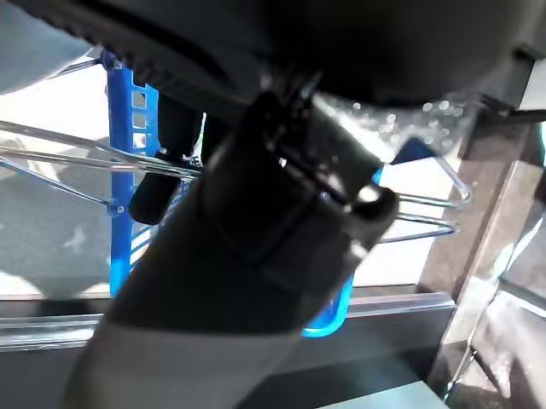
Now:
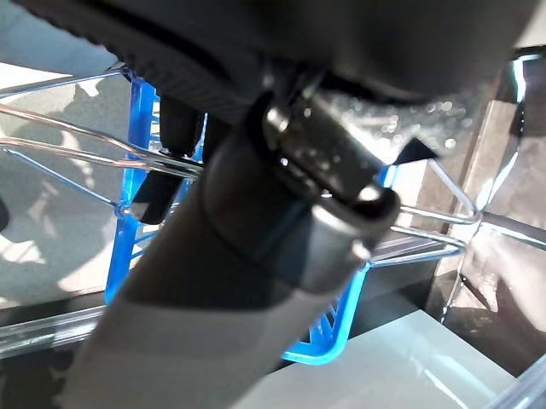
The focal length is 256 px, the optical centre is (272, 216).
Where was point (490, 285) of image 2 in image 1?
[504, 364]
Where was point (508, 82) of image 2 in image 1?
[535, 143]
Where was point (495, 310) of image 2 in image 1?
[507, 395]
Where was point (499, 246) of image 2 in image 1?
[516, 321]
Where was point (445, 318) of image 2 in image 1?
[449, 395]
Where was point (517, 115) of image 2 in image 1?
[543, 179]
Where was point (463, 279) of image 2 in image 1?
[473, 353]
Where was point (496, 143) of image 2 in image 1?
[518, 206]
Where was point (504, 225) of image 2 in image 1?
[523, 297]
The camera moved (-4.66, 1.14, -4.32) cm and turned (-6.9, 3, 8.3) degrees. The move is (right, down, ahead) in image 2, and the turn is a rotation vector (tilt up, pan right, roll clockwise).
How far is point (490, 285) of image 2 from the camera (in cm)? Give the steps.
In image 1: (504, 364)
Lens distortion: small
Corrected for the turn = (504, 364) rotated by (6.9, -3, -8.3) degrees = (485, 290)
Disparity in x = 485 - 490 = -5 px, too small to triangulate
Estimated depth ≈ 93.5 cm
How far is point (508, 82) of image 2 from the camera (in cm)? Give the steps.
In image 1: (535, 143)
Lens distortion: small
Corrected for the turn = (535, 143) rotated by (6.9, -3, -8.3) degrees = (506, 76)
Disparity in y = 76 - 82 = -6 px, too small to triangulate
Estimated depth ≈ 74.9 cm
